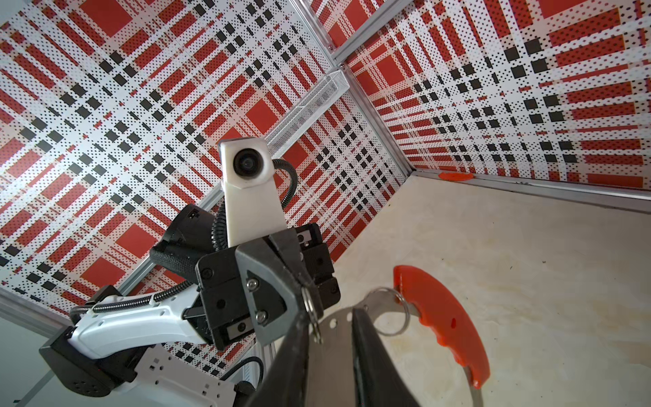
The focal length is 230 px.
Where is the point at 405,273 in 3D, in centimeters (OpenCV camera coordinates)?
(4.6, 4.2, 13.7)

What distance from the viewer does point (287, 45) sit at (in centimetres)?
68.3

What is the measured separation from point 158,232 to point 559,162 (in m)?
0.996

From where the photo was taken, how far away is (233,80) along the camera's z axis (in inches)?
25.58

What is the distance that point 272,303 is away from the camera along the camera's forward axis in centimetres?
15.7

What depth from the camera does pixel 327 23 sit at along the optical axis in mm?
659

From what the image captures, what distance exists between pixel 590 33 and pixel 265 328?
1.696 feet

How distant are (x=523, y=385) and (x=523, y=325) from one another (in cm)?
7.9

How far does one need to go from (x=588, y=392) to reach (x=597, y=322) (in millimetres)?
87

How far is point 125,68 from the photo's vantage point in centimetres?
56.0

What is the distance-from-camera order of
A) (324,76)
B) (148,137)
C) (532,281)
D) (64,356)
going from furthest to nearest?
(324,76), (148,137), (532,281), (64,356)

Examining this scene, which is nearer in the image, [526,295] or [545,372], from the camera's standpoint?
[545,372]

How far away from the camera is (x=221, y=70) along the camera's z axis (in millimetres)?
634

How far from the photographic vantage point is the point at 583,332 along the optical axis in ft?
1.028

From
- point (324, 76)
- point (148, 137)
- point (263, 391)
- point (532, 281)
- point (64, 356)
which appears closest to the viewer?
point (263, 391)

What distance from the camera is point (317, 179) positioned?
0.790 meters

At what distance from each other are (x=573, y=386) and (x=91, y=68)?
1039 mm

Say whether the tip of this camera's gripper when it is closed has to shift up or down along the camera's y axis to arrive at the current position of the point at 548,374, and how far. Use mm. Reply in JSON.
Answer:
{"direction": "down", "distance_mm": 173}

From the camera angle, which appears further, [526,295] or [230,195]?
[526,295]

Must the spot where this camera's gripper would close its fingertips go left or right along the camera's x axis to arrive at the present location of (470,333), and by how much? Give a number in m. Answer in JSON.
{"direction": "right", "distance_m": 0.089}

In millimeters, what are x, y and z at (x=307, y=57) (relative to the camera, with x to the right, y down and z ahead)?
(-69, -412, 710)

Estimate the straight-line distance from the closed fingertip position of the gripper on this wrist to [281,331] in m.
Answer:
0.061

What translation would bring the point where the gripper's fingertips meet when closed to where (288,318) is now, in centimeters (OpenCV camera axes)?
(-2.3, 1.5, 4.0)

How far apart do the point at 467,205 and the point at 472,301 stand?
0.789 feet

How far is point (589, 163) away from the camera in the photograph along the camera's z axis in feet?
1.424

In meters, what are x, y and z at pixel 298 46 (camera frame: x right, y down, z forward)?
(-0.094, -0.434, 0.696)

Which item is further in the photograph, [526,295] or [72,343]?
[526,295]
